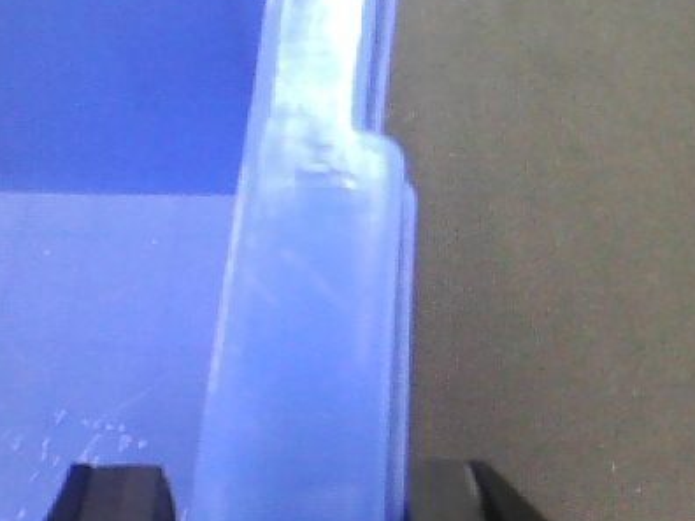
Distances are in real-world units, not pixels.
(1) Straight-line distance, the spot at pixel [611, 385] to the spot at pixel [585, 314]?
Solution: 47 mm
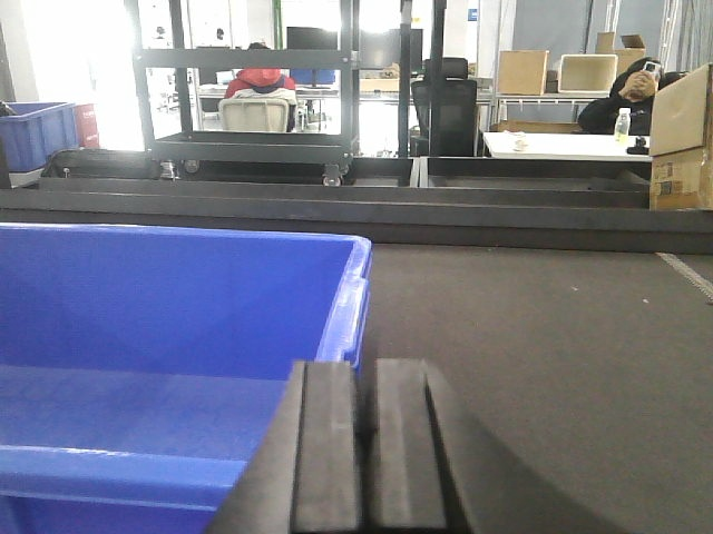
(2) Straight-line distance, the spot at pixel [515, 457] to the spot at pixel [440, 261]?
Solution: 886 mm
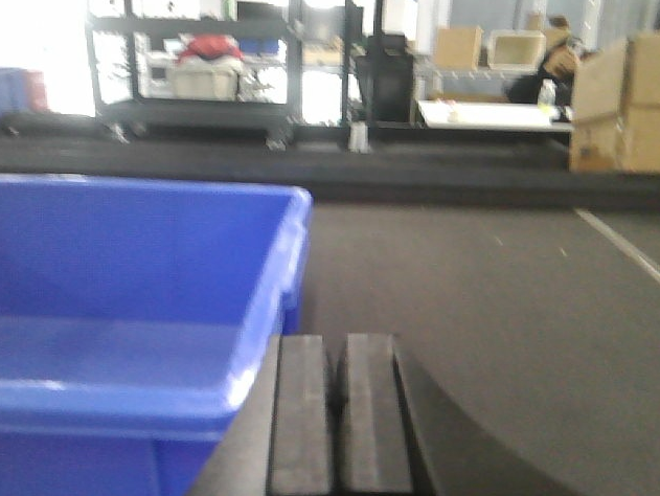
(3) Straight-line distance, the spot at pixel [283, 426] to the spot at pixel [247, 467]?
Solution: 12 mm
